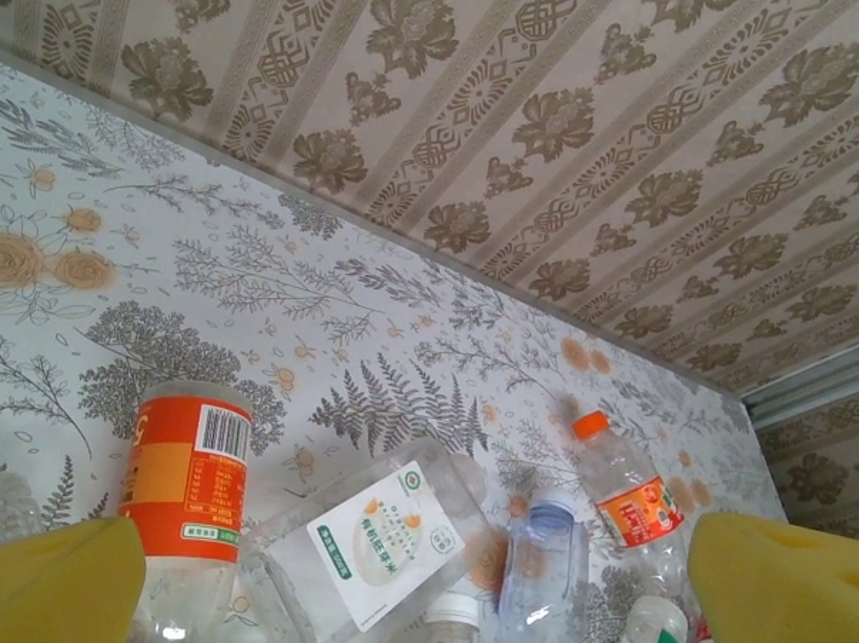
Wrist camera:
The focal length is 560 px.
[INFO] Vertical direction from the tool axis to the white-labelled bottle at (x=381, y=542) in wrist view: Down
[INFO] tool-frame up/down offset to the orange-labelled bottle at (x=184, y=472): Down 0.098 m
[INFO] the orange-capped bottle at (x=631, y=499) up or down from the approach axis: Down
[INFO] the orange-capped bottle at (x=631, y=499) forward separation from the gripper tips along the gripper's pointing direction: 0.284 m
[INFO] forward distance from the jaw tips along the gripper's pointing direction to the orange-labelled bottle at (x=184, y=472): 0.135 m
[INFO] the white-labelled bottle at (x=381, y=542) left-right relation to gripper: Left
